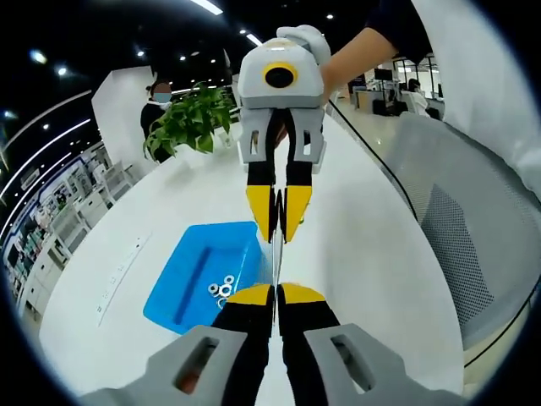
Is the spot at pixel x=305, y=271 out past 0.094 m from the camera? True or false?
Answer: true
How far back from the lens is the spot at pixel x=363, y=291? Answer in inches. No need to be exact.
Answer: 7 in
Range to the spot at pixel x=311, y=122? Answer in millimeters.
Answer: 153 mm
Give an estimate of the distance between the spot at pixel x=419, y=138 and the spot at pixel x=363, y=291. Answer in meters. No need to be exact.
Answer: 0.33 m
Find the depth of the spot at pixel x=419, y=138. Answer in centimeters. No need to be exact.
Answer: 27 cm
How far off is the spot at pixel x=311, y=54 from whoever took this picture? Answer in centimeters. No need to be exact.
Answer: 10 cm
